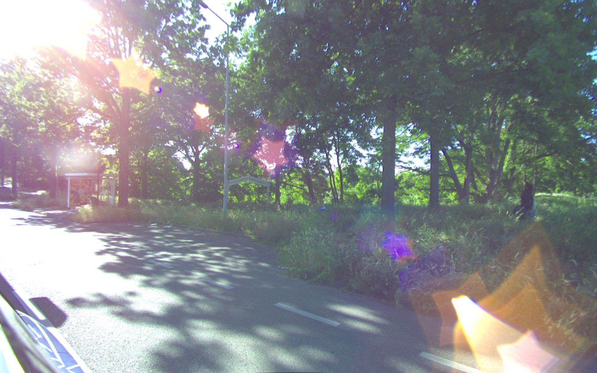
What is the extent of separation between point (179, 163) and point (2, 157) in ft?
98.3

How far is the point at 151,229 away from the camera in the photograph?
40.5ft

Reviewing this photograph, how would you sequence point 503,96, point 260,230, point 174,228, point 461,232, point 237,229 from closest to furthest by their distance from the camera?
point 503,96 < point 461,232 < point 260,230 < point 237,229 < point 174,228

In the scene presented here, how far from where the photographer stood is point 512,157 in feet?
100.0

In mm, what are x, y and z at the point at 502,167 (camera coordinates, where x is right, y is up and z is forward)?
(17665, 1521, 26342)

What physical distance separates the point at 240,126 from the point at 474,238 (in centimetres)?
1901

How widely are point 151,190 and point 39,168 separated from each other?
1595 centimetres

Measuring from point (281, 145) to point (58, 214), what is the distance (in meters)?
14.8

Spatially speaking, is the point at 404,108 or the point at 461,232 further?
the point at 461,232

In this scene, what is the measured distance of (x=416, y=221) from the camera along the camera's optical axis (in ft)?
28.4

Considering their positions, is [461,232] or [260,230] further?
[260,230]

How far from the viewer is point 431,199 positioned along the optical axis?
14167 millimetres

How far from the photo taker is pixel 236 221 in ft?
37.9

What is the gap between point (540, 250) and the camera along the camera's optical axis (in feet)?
16.9

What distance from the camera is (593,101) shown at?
4.84 m

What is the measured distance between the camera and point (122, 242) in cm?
937

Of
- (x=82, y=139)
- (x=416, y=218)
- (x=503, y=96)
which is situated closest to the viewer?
(x=503, y=96)

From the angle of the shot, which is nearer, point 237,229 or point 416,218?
point 416,218

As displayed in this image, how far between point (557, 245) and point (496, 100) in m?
2.92

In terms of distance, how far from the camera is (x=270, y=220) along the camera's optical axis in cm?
1039

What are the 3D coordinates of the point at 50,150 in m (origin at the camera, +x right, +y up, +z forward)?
(-20.51, 2.87, 26.12)

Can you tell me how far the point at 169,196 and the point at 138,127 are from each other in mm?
17415

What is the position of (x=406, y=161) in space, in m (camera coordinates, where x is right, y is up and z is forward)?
(9.64, 2.04, 26.62)
